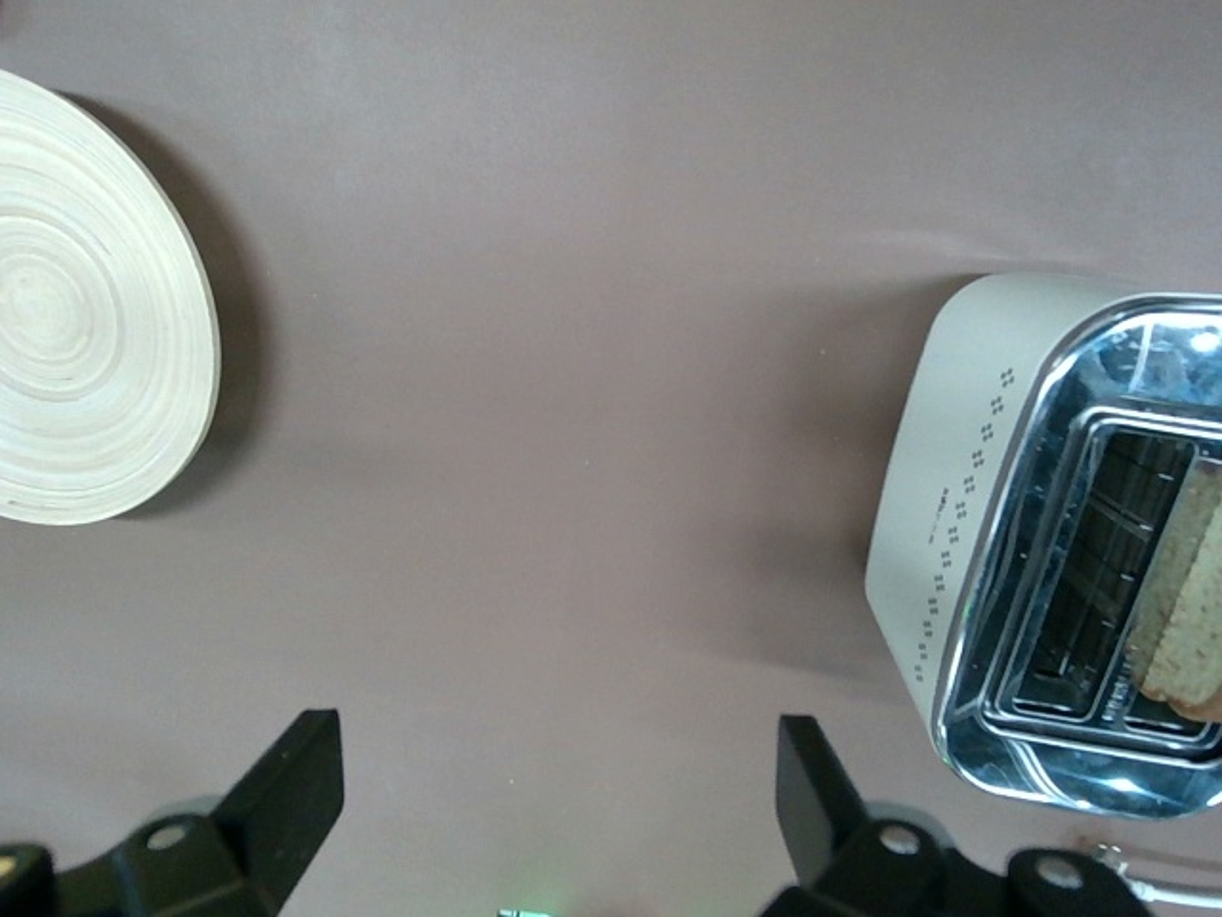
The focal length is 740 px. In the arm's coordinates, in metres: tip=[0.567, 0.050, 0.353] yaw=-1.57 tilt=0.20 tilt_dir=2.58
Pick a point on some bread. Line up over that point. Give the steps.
Bread: at (1196, 608)
Going straight down, the gripper lands at: (649, 403)
Gap right in the picture ≈ 0.242 m
Gap up in the picture ≈ -0.047 m
Picture right, in the arm's axes = (cos(yaw), sin(yaw)) = (cos(-1.57), sin(-1.57)) = (0.001, -1.000)
Picture up, in the arm's axes = (-sin(yaw), cos(yaw)) = (1.000, 0.001)
Move = gap right * picture right + gap up * picture up = 0.242 * (0.001, -1.000) + (-0.047) * (1.000, 0.001) = (-0.047, -0.242) m
Goal = tip + move = (0.567, 0.050) + (-0.047, -0.242) = (0.520, -0.192) m
Length of the move = sqrt((-0.047)^2 + (-0.242)^2) = 0.247 m
Lined up before moving (within 0.02 m)? 0.247 >= 0.02, so no
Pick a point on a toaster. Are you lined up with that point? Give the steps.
Toaster: at (974, 514)
Going straight down, the gripper lands at: (649, 403)
Gap right in the picture ≈ 0.160 m
Gap up in the picture ≈ -0.019 m
Picture right, in the arm's axes = (cos(yaw), sin(yaw)) = (cos(-1.57), sin(-1.57)) = (0.001, -1.000)
Picture up, in the arm's axes = (-sin(yaw), cos(yaw)) = (1.000, 0.001)
Move = gap right * picture right + gap up * picture up = 0.160 * (0.001, -1.000) + (-0.019) * (1.000, 0.001) = (-0.019, -0.160) m
Goal = tip + move = (0.567, 0.050) + (-0.019, -0.160) = (0.548, -0.110) m
Length of the move = sqrt((-0.019)^2 + (-0.160)^2) = 0.161 m
Lined up (within 0.02 m)? 0.161 >= 0.02, so no
